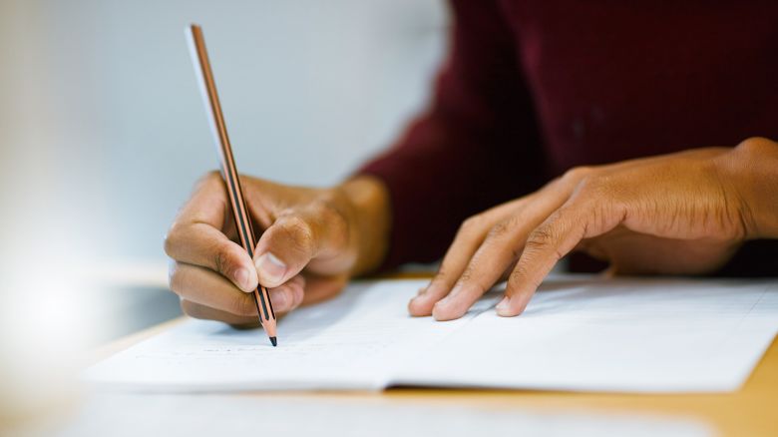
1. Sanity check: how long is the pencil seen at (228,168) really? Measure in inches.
Approximately 6.5 in
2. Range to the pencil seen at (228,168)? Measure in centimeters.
Approximately 57.2 cm
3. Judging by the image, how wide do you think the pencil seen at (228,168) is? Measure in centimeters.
Approximately 0.6 cm
